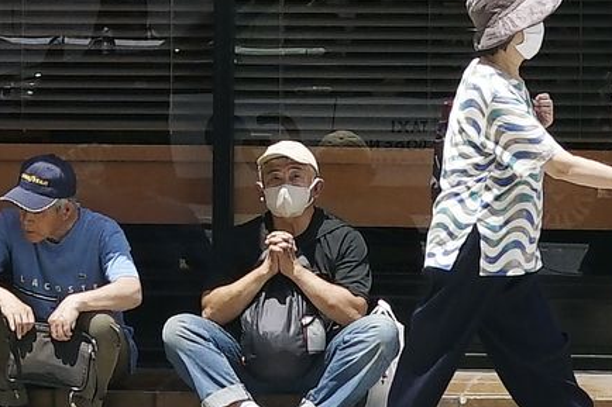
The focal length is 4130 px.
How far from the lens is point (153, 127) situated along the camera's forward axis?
19.1 m

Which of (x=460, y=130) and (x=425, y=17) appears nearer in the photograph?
(x=460, y=130)

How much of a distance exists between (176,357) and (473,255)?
318cm

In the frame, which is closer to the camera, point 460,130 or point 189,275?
point 460,130

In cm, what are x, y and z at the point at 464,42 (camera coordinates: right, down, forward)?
(71, -72, 1859)

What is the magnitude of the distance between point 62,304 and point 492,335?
10.4 ft

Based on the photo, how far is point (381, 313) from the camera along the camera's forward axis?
17057 millimetres

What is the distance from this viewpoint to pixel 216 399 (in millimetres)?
16844

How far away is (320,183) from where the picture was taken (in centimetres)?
1735

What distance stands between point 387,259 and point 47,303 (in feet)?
6.25

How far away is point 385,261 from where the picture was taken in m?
18.7

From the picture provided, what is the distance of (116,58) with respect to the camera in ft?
62.6

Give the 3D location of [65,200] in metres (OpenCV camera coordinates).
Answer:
(-1.02, -0.01, 17.55)

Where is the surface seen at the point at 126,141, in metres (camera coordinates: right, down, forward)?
(-0.83, -0.29, 19.08)

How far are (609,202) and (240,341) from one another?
200cm

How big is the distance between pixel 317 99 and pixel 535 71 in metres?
1.01

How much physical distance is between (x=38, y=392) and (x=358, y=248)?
1.55 meters

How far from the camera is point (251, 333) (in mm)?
17126

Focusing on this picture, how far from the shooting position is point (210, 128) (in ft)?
61.9

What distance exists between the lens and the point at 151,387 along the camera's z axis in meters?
17.8
